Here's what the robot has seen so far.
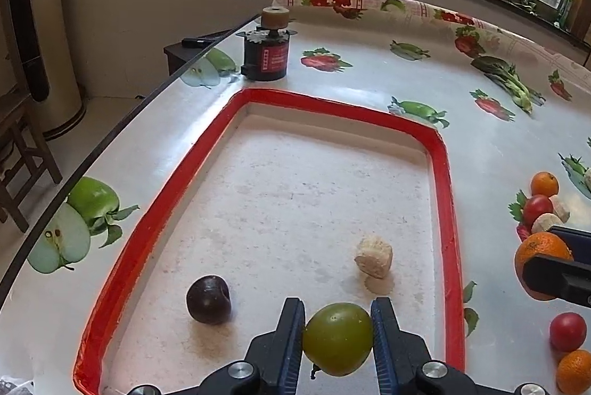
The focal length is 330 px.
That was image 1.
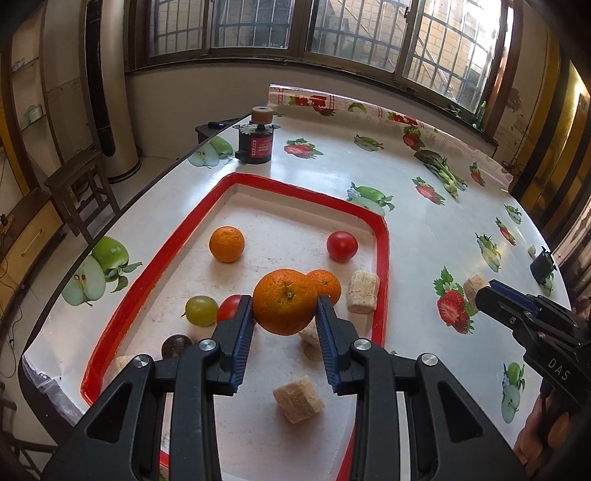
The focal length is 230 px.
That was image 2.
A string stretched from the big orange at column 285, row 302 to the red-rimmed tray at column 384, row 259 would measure 155 mm.
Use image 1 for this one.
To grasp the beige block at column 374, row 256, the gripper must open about 24 mm.
